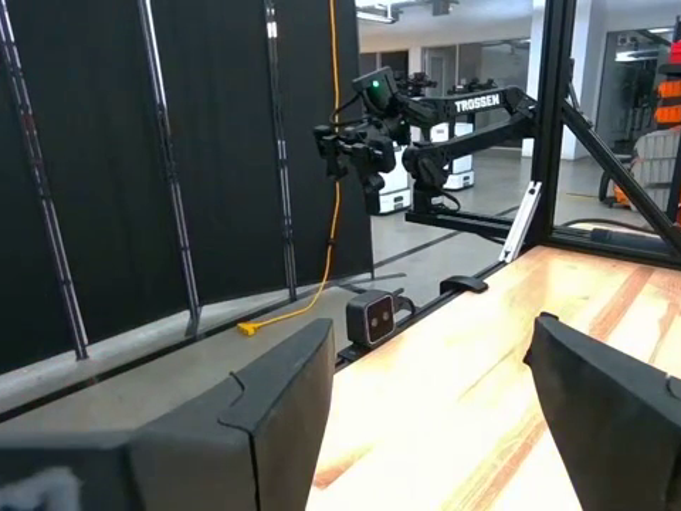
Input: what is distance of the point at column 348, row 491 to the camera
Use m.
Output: roughly 0.301m
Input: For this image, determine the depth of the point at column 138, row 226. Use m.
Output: roughly 1.921m
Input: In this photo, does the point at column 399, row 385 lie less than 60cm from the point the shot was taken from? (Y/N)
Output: Y
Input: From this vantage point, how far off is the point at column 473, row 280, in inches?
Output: roughly 23.8in
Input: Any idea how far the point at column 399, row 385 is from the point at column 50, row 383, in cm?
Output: roughly 178.8cm
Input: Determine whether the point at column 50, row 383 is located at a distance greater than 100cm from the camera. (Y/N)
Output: Y
